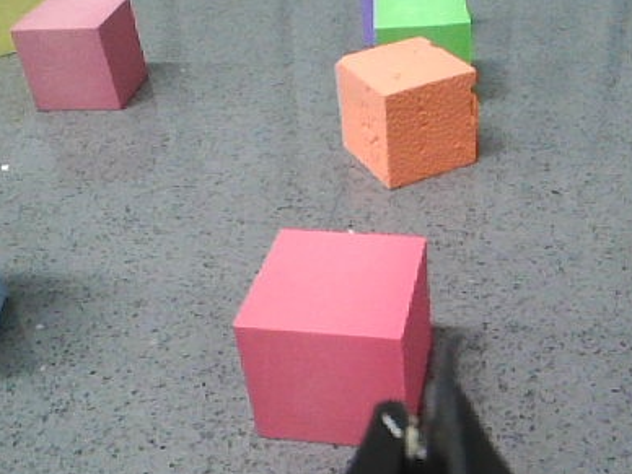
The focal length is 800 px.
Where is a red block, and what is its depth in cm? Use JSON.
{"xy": [333, 324], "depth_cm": 28.3}
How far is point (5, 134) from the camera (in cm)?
54.0
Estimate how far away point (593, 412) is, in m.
0.32
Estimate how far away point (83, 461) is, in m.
0.31
